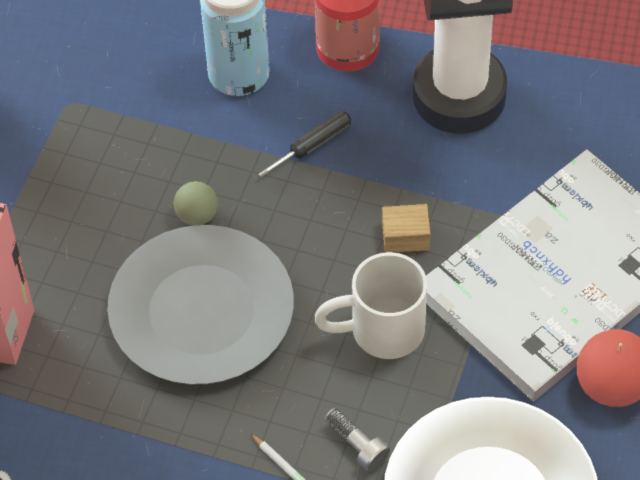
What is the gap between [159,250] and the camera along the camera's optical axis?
1960 millimetres

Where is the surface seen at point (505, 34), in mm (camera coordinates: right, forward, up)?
(289, 3174, 320)

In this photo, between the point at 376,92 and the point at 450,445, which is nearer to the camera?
the point at 450,445

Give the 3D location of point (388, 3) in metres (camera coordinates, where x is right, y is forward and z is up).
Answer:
(0.108, 3.213, 0.373)

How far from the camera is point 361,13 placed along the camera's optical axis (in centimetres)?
202.0

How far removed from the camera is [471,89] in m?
2.016

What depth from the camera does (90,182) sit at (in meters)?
2.022

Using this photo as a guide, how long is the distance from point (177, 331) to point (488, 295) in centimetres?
29.5

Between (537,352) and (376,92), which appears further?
(376,92)

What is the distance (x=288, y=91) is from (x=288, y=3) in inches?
45.61

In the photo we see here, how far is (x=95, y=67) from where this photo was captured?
6.897 feet

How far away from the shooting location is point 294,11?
3.208 meters

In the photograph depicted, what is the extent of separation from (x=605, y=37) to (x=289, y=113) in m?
1.214

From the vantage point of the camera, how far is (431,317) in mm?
1928

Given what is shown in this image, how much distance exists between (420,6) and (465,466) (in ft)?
4.875

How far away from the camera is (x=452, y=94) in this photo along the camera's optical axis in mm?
2021
